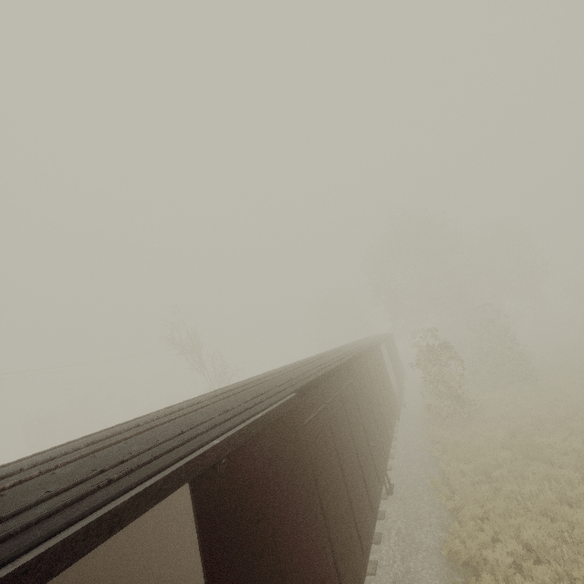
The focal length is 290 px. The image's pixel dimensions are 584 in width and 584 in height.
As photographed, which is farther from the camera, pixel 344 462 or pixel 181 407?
pixel 344 462

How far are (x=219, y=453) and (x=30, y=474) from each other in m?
1.54

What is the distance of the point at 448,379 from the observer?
15594 mm

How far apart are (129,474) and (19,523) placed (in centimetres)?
66

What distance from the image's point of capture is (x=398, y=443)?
46.1 ft

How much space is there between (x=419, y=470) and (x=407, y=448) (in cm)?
215

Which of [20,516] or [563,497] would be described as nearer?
[20,516]

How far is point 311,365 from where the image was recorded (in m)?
8.15

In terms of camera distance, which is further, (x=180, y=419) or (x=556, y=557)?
(x=556, y=557)

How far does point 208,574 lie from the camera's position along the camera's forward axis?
2.51 m

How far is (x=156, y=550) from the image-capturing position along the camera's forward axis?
546 cm

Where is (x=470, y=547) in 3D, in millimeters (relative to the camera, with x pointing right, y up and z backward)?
(4405, -6321, -7211)

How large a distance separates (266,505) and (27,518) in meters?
2.40

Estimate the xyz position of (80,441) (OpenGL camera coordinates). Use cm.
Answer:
(-257, -182, -355)

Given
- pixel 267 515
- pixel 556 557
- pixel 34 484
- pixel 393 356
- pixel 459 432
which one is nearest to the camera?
pixel 34 484

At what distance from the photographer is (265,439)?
3848mm

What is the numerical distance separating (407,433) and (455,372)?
161 inches

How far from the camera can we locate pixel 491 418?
14.9m

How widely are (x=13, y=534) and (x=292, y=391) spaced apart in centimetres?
369

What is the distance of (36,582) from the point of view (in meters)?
1.47

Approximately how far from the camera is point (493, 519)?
824 centimetres

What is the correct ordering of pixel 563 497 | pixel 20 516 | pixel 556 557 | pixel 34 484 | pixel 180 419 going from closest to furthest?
pixel 20 516 → pixel 34 484 → pixel 180 419 → pixel 556 557 → pixel 563 497
